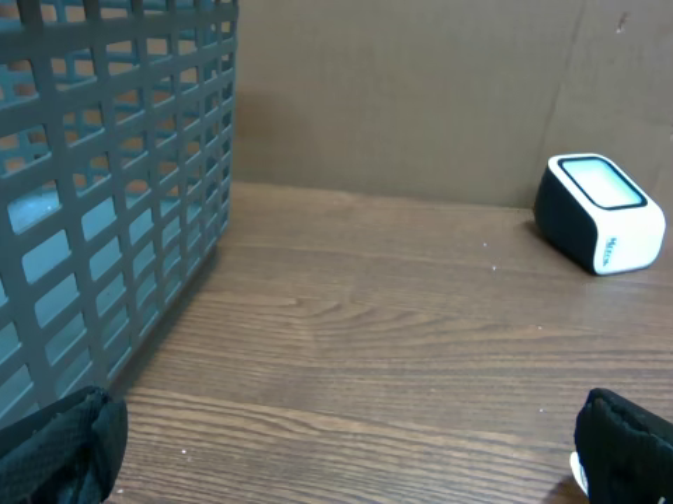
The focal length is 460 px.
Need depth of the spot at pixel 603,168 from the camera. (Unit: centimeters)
49.7 cm
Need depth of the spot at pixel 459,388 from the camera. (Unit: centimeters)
32.7 cm
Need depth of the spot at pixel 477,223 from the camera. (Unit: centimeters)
56.1 cm
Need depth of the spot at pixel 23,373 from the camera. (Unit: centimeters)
19.2 cm
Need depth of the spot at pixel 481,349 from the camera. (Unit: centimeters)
36.3 cm
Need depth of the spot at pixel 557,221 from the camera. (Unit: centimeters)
49.6 cm
